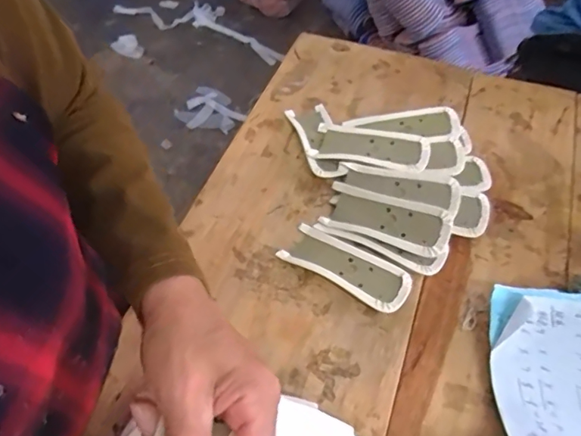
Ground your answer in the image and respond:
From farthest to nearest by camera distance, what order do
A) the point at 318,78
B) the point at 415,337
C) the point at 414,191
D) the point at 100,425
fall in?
the point at 318,78 → the point at 414,191 → the point at 415,337 → the point at 100,425

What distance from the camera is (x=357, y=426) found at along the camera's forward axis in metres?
0.365

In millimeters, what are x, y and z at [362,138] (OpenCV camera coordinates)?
(75, -83, 500)

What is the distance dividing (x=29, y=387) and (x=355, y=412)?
23.9cm

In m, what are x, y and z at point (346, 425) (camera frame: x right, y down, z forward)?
(0.042, 0.154, 0.356)

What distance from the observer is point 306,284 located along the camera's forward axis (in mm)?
432

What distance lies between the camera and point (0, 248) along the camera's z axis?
20.7 cm

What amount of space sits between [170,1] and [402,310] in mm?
1896

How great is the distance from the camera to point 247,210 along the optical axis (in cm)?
47.5

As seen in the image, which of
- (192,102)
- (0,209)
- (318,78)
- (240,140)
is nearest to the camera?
(0,209)

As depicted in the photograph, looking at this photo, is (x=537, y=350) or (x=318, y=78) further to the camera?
(x=318, y=78)

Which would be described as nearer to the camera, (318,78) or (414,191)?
(414,191)

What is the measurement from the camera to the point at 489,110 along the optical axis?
0.573m

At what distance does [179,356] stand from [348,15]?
5.512 feet

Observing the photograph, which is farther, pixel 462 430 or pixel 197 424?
pixel 462 430

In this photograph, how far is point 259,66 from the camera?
66.30 inches

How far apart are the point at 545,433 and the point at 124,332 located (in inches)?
13.12

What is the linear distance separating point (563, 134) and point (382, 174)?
23.5 cm

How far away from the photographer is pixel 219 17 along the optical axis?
185.6cm

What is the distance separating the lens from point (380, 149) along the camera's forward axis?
0.486 m

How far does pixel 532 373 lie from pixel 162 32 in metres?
1.843

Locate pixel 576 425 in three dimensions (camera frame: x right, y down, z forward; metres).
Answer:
(0.212, 0.154, 0.363)

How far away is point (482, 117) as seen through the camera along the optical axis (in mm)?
576
